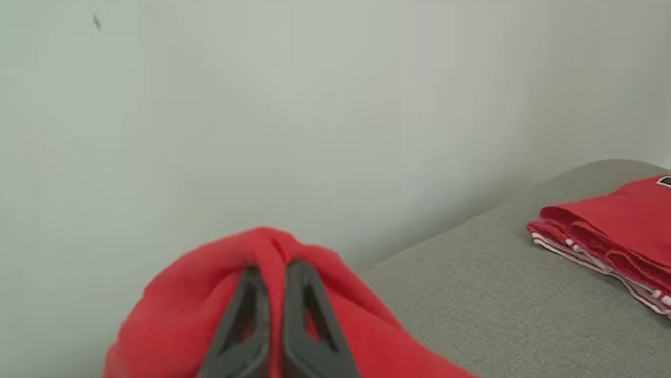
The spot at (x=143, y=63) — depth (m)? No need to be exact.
0.38 m

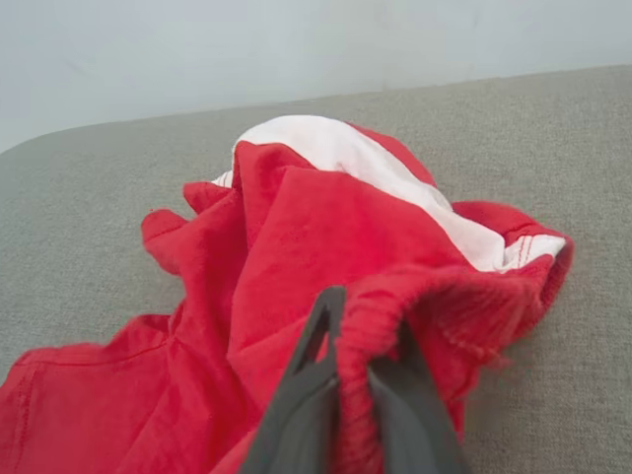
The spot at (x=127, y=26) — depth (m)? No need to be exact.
0.65 m

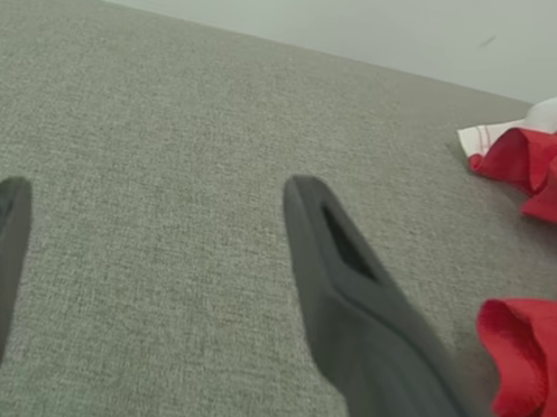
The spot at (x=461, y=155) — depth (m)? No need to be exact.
0.37 m

